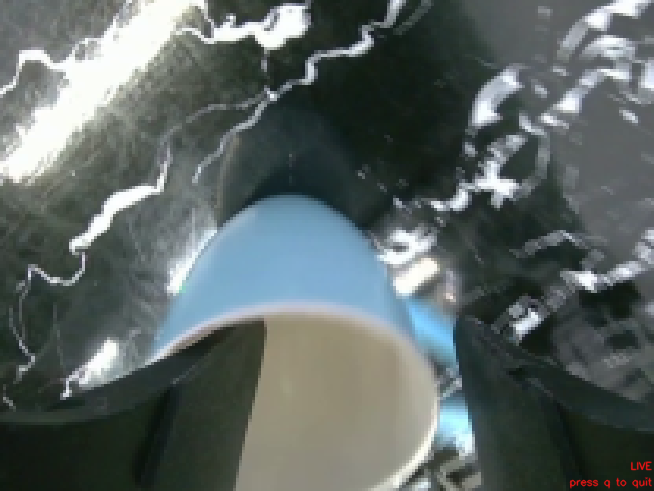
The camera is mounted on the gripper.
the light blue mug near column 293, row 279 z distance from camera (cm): 11.0
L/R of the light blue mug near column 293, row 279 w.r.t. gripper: left
